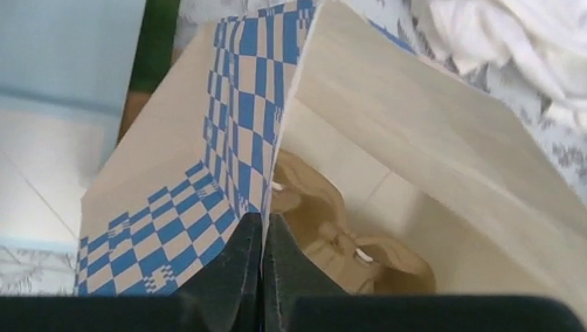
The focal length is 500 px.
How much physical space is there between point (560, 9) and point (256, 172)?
0.45m

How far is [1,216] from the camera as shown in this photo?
0.35m

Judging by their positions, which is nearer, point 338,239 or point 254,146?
point 254,146

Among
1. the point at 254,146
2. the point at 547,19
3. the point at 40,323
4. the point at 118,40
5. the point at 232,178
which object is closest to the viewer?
the point at 40,323

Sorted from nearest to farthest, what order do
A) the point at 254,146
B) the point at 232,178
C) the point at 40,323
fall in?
the point at 40,323 < the point at 254,146 < the point at 232,178

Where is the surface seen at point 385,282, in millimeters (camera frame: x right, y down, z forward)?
(67, 85, 374)

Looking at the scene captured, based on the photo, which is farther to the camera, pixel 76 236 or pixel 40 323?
pixel 76 236

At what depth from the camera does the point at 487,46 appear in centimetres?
46.1

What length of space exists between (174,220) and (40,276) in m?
0.23

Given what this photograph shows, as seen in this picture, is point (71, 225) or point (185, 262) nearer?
point (185, 262)

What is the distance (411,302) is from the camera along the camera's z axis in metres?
0.03

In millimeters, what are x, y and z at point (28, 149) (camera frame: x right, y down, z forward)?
(-185, -12, 342)

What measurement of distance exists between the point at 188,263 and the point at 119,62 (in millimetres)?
231

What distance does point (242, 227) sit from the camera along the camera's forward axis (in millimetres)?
127

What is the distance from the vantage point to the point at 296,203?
0.36m

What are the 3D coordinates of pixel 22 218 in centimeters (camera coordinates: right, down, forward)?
(-19.4, 3.7, 35.1)

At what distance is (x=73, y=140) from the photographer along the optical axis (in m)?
0.35

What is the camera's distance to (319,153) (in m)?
0.36

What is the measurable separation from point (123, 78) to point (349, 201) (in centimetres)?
18.6

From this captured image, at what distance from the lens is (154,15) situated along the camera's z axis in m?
0.37

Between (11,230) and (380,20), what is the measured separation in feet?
1.18

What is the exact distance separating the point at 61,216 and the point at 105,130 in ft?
0.23

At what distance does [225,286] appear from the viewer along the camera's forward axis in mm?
88
